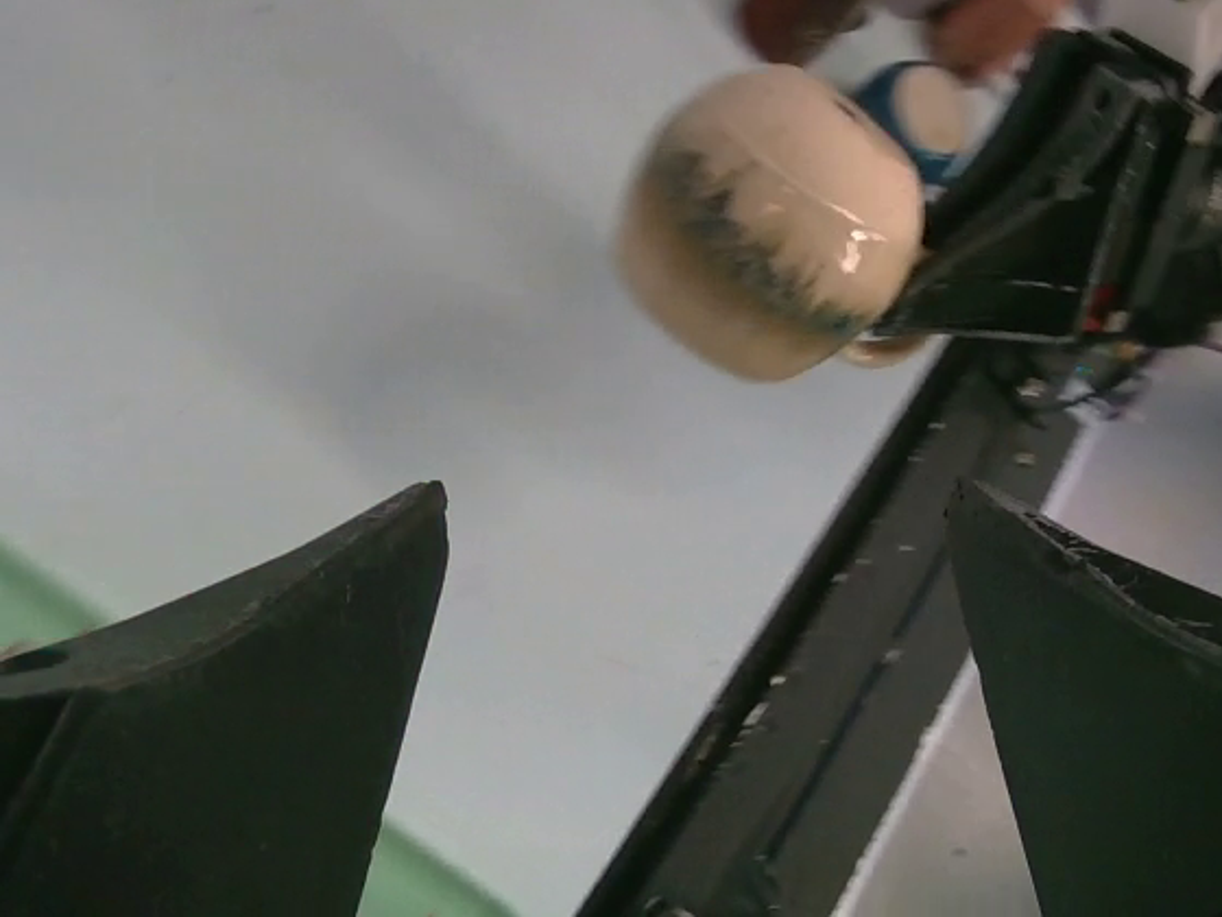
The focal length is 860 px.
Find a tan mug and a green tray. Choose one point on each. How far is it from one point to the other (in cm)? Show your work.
Tan mug: pixel (769, 241), depth ≈ 26.2 cm
Green tray: pixel (409, 883), depth ≈ 40.0 cm
Gap in the image plane ≈ 32.0 cm
Depth gap = 40.0 − 26.2 = 13.8 cm
Straight-line distance = √(gap in the image plane² + depth gap²) = √(32.0² + 13.8²) = 34.8 cm
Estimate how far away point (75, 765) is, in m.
0.062
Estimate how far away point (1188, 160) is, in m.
0.277
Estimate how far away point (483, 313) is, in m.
0.460
